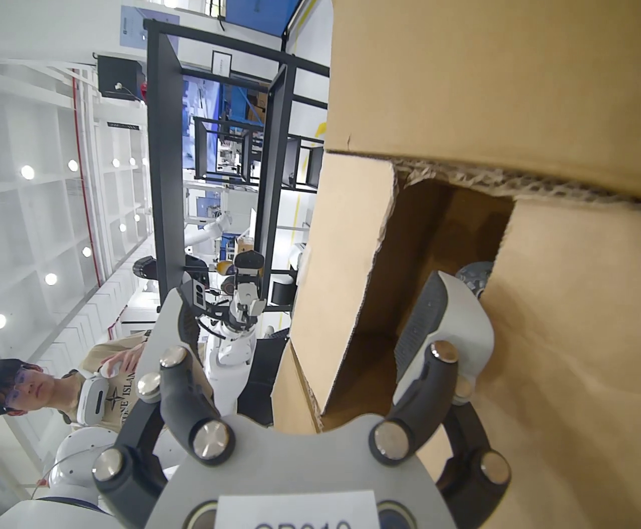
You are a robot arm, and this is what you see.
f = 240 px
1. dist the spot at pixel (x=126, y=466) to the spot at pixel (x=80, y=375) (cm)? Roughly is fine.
110 cm.
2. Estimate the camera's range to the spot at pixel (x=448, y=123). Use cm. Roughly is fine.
9 cm.
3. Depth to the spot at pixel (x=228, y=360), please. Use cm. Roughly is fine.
56 cm.
